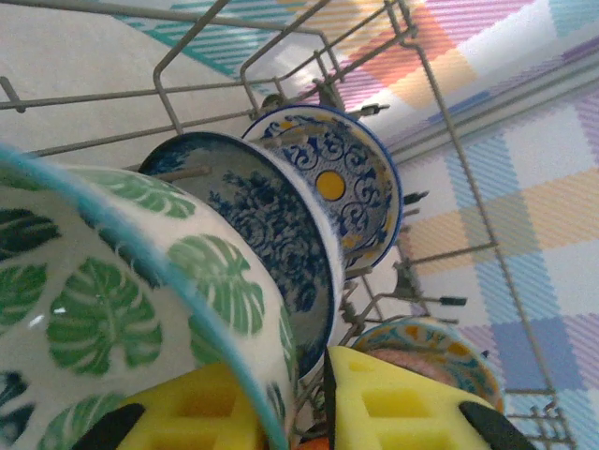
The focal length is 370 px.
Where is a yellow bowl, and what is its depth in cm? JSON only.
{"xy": [341, 188], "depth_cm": 27.6}
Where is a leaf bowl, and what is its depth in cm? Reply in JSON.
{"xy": [112, 300], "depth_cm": 13.2}
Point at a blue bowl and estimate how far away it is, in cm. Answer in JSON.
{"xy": [257, 211], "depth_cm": 19.5}
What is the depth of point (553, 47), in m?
0.432
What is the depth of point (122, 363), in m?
0.132
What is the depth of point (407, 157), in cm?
60.4
